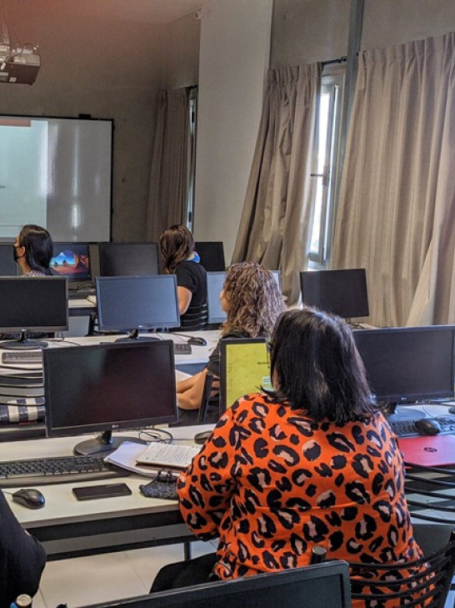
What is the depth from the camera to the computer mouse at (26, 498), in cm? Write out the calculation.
Opposite edges: (12, 498), (45, 498)
Real span parallel to the image plane ≈ 9.7 cm
Span in pixels = 45 - 12 = 33 px
Focal length ≈ 740 px
Distance from the camera = focal length · real span / span in pixels = 740 · 9.7 / 33 = 217.5 cm
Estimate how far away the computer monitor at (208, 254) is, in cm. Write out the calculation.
Opposite edges: (195, 250), (224, 250)
Real span parallel to the image plane ≈ 24.1 cm
Span in pixels = 224 - 195 = 29 px
Distance from the camera = focal length · real span / span in pixels = 740 · 24.1 / 29 = 615.0 cm
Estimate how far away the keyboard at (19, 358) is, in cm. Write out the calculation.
Opposite edges: (0, 358), (42, 357)
Real span parallel to the image plane ≈ 21.6 cm
Span in pixels = √((42 - 0)² + (358 - 357)²) = 42 px
Distance from the camera = focal length · real span / span in pixels = 740 · 21.6 / 42 = 380.6 cm
